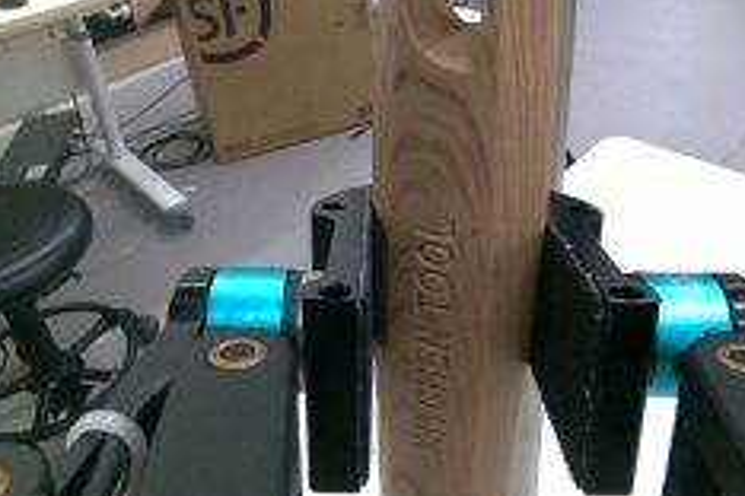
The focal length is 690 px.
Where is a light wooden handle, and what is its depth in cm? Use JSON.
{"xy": [463, 109], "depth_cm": 8.5}
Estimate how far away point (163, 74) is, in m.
2.576
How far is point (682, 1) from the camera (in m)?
2.802
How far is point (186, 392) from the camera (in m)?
0.065
